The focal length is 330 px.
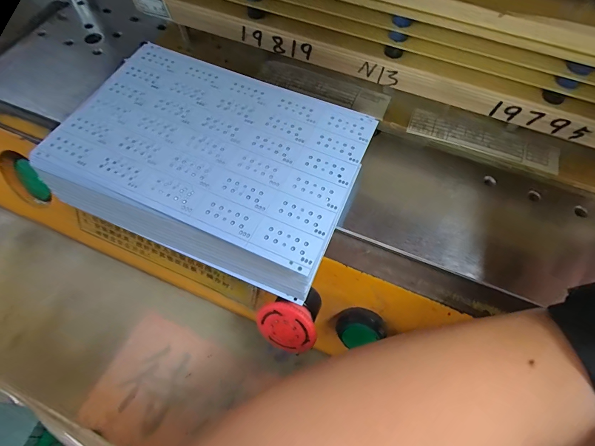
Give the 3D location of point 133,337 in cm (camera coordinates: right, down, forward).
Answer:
(-12.7, 9.0, 26.2)

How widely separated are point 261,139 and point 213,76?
0.060 m

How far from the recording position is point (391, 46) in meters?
0.191

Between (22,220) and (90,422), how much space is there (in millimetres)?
186

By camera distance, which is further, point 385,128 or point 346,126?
point 385,128

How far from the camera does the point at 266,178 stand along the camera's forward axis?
0.176m

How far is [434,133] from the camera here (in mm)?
233

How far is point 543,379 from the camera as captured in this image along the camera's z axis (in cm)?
10.5

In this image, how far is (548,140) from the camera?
0.227 metres

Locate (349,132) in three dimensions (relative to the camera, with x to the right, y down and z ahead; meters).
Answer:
(0.031, -0.054, 0.191)

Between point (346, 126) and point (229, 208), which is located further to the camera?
point (346, 126)

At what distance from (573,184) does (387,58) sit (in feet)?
0.507

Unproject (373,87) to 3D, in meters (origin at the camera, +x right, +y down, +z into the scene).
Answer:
(0.059, -0.105, 0.247)

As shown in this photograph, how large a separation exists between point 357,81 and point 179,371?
25.5cm

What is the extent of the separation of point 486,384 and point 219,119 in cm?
18.0

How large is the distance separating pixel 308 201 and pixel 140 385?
7.61 inches

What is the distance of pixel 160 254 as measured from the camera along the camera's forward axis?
0.252 metres

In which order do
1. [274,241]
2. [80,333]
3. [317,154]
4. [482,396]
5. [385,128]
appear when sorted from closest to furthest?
1. [482,396]
2. [274,241]
3. [317,154]
4. [385,128]
5. [80,333]

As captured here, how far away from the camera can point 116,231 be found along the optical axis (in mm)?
255

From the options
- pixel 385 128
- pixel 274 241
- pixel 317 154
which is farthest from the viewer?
pixel 385 128

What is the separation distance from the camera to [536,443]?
0.330 feet

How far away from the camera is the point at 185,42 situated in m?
0.268
